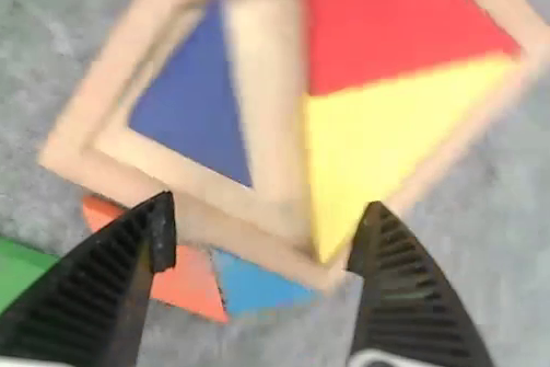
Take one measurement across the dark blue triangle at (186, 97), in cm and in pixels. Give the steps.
True size: about 3.1 cm
Edge pixels: (134, 105), (234, 91)
Apparent size = sqrt((234 - 134)^2 + (105 - 91)^2) = 101 px
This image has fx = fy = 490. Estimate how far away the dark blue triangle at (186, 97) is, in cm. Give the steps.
Depth = focal length * true size / apparent size = 490 * 3.1 / 101 = 15.0 cm
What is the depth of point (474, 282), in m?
0.22
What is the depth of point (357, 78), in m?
0.15
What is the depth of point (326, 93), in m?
0.15
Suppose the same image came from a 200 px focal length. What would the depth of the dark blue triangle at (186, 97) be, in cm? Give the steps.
Depth = focal length * true size / apparent size = 200 * 3.1 / 101 = 6.1 cm
